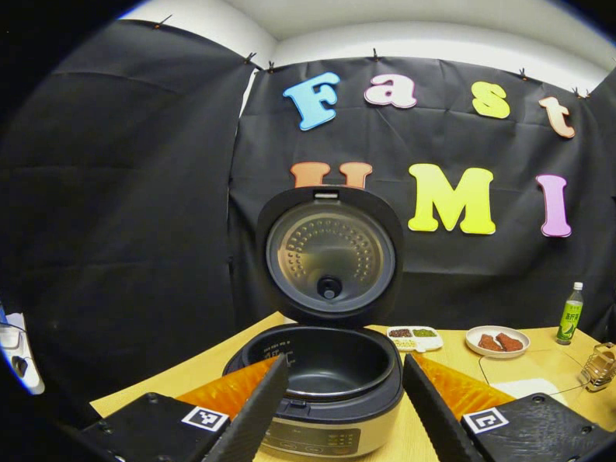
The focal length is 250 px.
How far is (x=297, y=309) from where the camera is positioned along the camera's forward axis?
385mm

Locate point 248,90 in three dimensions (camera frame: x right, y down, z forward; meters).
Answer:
(-0.335, -0.790, 1.022)

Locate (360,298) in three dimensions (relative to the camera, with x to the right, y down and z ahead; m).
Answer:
(0.078, 0.117, 0.359)

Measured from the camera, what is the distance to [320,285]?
0.382m

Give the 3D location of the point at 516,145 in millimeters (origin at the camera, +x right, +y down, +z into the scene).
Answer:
(840, -451, 706)

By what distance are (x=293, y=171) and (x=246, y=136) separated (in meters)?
0.313

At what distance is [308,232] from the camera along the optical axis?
36.4 centimetres

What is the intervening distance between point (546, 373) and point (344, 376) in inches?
18.86

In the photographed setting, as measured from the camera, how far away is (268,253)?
1.266 ft

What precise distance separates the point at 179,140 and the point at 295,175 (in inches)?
20.01

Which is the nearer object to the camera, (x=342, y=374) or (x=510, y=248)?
(x=342, y=374)

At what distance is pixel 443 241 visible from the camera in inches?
32.05

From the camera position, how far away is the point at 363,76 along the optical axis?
92.9 centimetres

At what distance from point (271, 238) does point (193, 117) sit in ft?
2.692

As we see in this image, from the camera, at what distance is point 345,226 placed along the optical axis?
34.4 centimetres

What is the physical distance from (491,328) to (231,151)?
1246 mm

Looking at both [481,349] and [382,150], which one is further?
[382,150]

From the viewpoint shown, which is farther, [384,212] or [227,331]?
[227,331]

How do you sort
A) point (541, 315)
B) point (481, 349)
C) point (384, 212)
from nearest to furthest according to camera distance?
point (384, 212)
point (481, 349)
point (541, 315)

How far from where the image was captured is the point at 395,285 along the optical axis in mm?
339

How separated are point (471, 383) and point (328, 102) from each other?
1158 mm

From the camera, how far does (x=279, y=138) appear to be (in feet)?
3.343

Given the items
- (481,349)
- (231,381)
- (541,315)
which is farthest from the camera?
(541,315)
